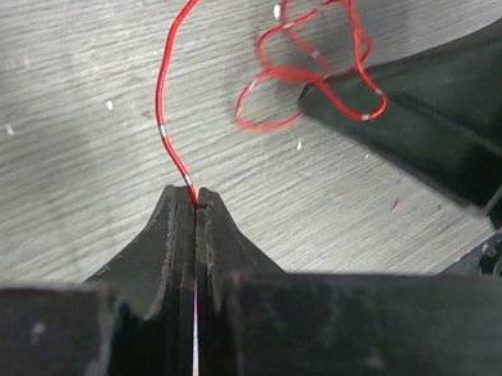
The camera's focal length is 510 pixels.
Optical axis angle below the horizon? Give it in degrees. around 48°
